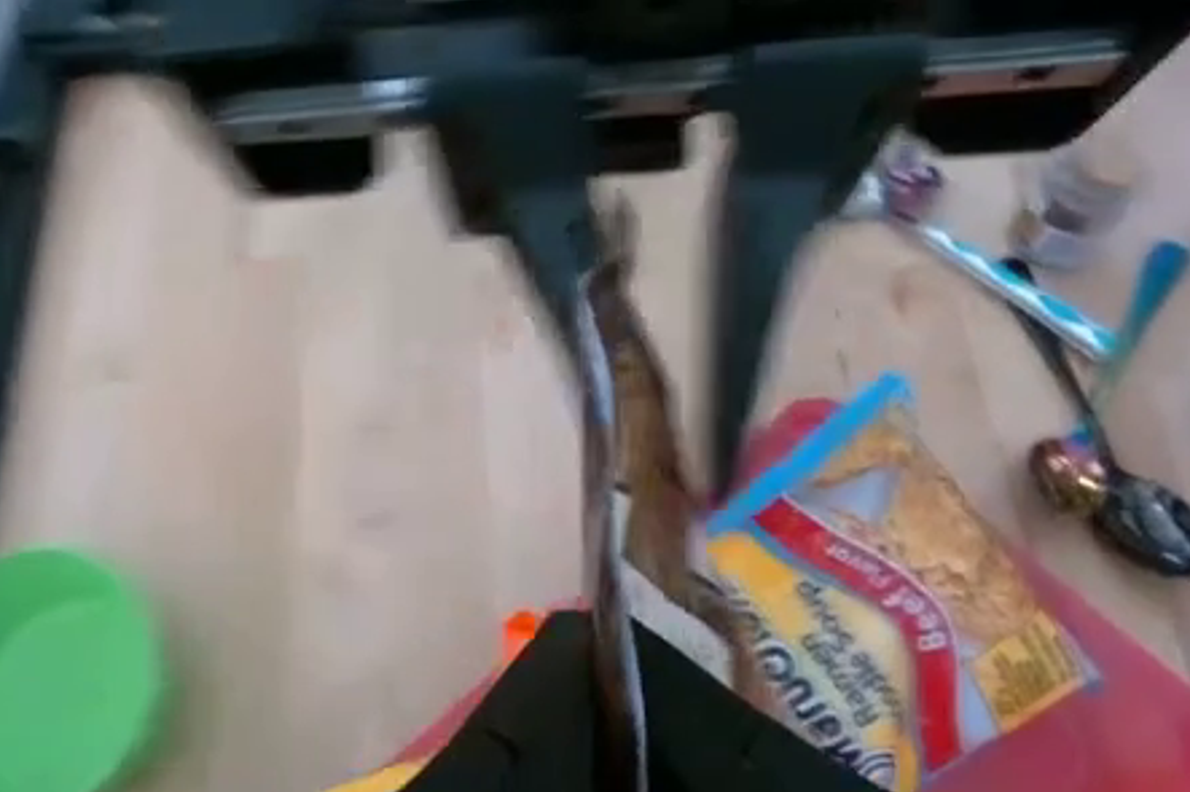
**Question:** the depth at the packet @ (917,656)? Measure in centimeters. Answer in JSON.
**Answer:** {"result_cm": 29.8}

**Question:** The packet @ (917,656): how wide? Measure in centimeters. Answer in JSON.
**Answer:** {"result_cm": 9.2}

